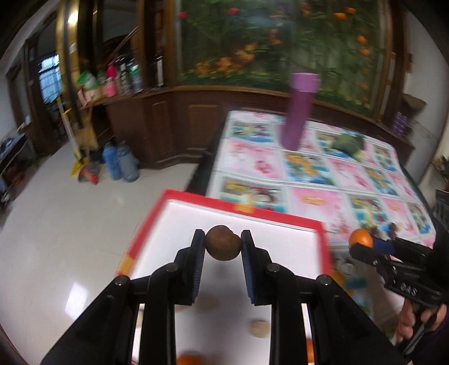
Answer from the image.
Operator: What's the range from the camera to the red-rimmed box @ column 280, row 217?
Robot: ~0.251 metres
Operator: Can I get the width of the small brown round fruit @ column 224, row 243?
Robot: ~0.027 metres
Operator: distance camera the small brown round fruit @ column 224, row 243
Robot: ~0.113 metres
Operator: Estimate the distance between the camera and the orange @ column 360, row 238.
Robot: ~0.146 metres
